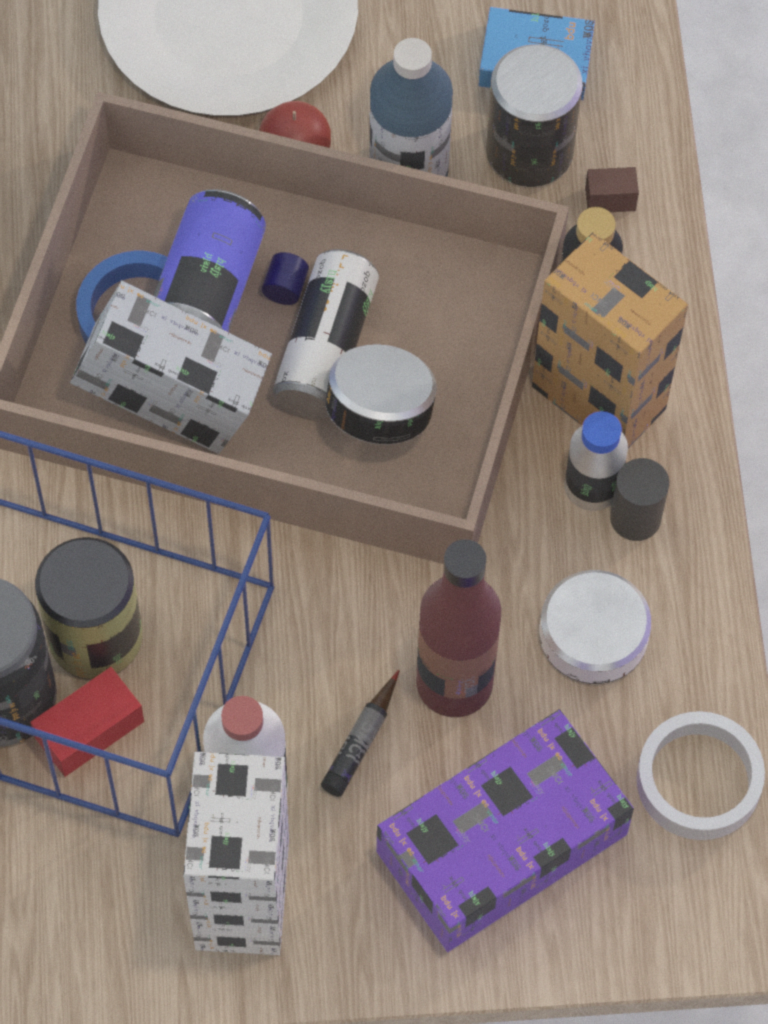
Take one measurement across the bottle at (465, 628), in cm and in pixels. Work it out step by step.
Actual size ≈ 5.8 cm
Edge pixels: (419, 625), (499, 631)
Size in pixels = √((499 - 419)² + (631 - 625)²) = 80 px
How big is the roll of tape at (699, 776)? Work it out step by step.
Actual size ≈ 9.8 cm
Edge pixels: (683, 836), (717, 715)
Size in pixels = √((717 - 683)² + (836 - 715)²) = 126 px
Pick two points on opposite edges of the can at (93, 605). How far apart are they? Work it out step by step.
Actual size ≈ 7.1 cm
Edge pixels: (42, 618), (136, 595)
Size in pixels = √((136 - 42)² + (618 - 595)²) = 97 px
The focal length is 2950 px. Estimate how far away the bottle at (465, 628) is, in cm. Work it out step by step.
Depth = focal length × actual size / size in pixels = 2950 × 5.8 / 80 = 213.9 cm
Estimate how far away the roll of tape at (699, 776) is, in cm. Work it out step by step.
Depth = focal length × actual size / size in pixels = 2950 × 9.8 / 126 = 229.4 cm
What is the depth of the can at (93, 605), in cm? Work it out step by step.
Depth = focal length × actual size / size in pixels = 2950 × 7.1 / 97 = 215.9 cm
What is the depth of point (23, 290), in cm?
234.2
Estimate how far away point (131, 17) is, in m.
2.532
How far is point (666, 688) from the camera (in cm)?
228.4
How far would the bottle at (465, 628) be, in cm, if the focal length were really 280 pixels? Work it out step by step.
Depth = focal length × actual size / size in pixels = 280 × 5.8 / 80 = 20.3 cm
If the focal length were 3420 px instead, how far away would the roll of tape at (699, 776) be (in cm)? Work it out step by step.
Depth = focal length × actual size / size in pixels = 3420 × 9.8 / 126 = 266.0 cm
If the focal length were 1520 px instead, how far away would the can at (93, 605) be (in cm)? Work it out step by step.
Depth = focal length × actual size / size in pixels = 1520 × 7.1 / 97 = 111.3 cm
